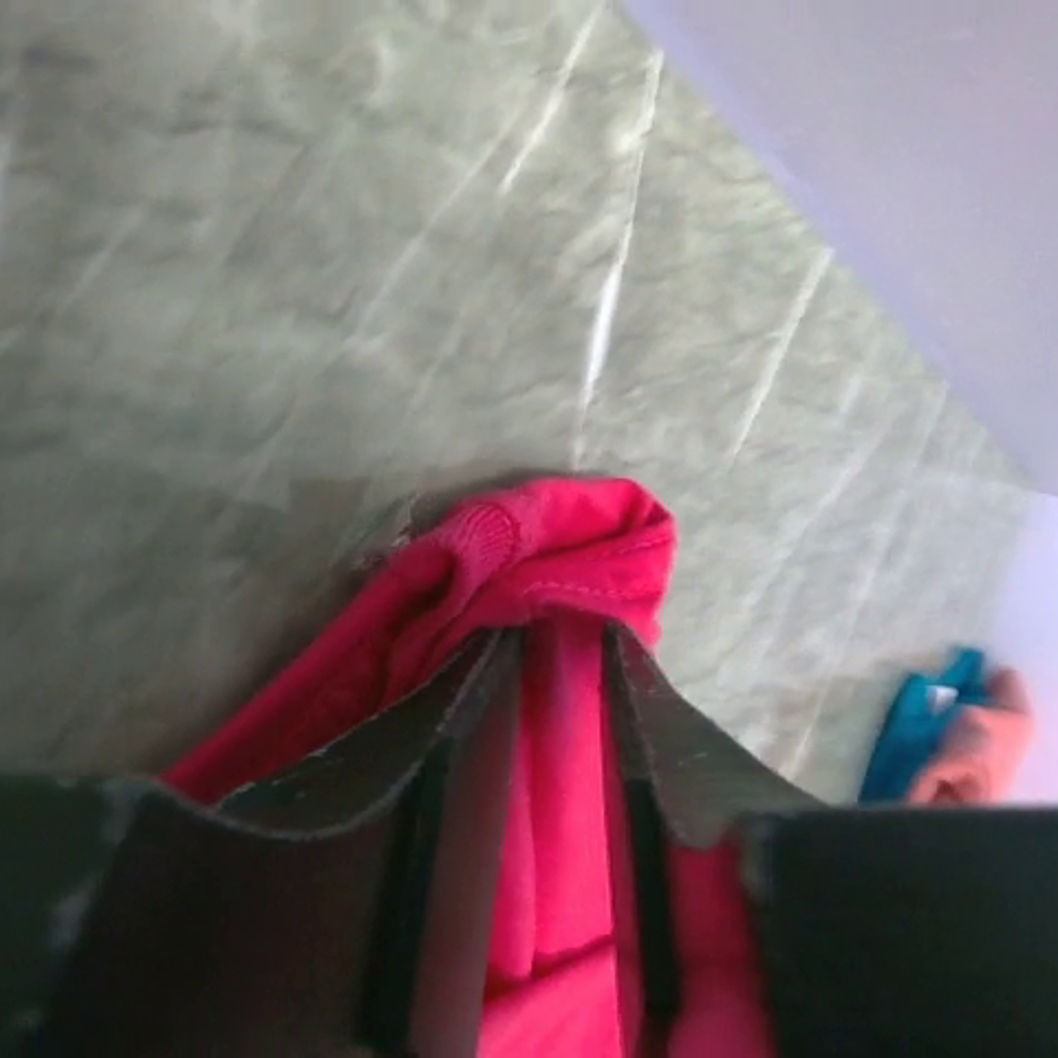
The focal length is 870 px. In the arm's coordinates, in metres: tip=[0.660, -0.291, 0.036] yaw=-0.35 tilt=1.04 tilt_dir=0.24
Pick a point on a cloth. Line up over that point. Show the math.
Cloth: at (560, 556)
Spot straight below the gripper: (554, 636)
Error right in the picture ≈ 0.004 m
Error up in the picture ≈ 0.013 m
Picture right, in the arm's axes = (cos(yaw), sin(yaw)) = (cos(-0.35), sin(-0.35)) = (0.939, -0.343)
Picture up, in the arm's axes = (-sin(yaw), cos(yaw)) = (0.343, 0.939)
Move = error right · picture right + error up · picture up = 0.004 · (0.939, -0.343) + 0.013 · (0.343, 0.939) = (0.008, 0.011) m
Target = tip + move = (0.660, -0.291) + (0.008, 0.011) = (0.668, -0.280) m
Distance to move = √(0.008² + 0.011²) = 0.014 m
Lined up before the move (within 0.02 m)? 0.014 < 0.02, so yes
